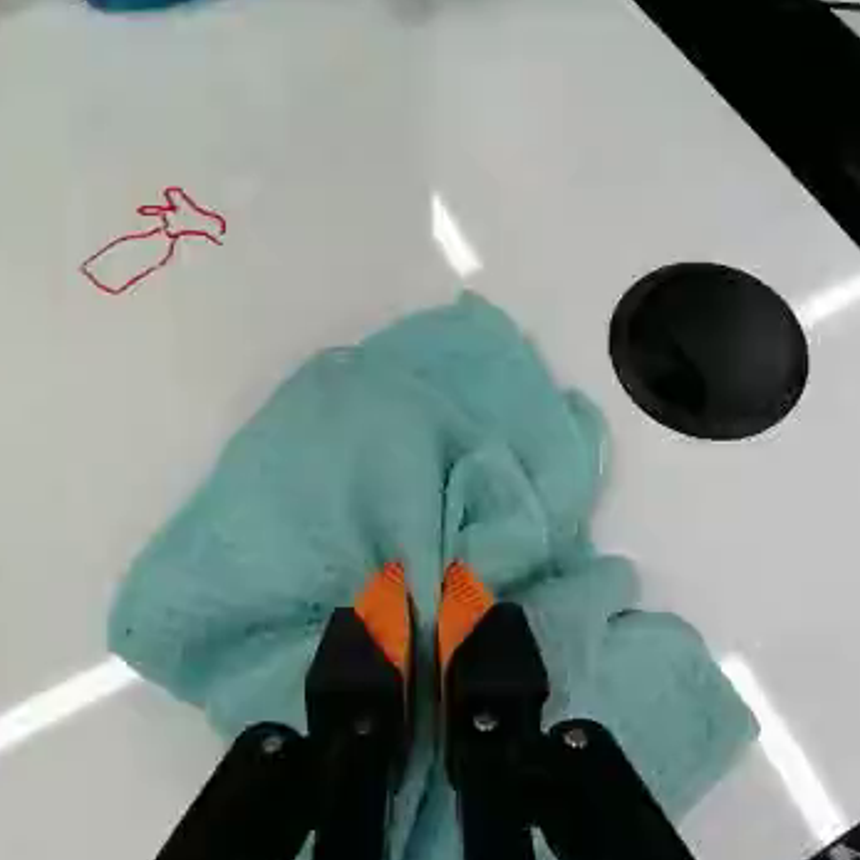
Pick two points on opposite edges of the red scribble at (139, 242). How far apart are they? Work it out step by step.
Actual size ≈ 6.7 cm
Edge pixels: (83, 272), (206, 207)
Size in the image = √((206 - 83)² + (272 - 207)²) = 139 px
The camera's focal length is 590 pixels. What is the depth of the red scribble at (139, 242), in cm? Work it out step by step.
Depth = focal length × actual size / size in the image = 590 × 6.7 / 139 = 28.4 cm
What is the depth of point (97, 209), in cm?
29.7
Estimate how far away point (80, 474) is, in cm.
25.7
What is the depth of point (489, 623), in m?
0.155
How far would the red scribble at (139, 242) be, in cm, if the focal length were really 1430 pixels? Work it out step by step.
Depth = focal length × actual size / size in the image = 1430 × 6.7 / 139 = 68.9 cm
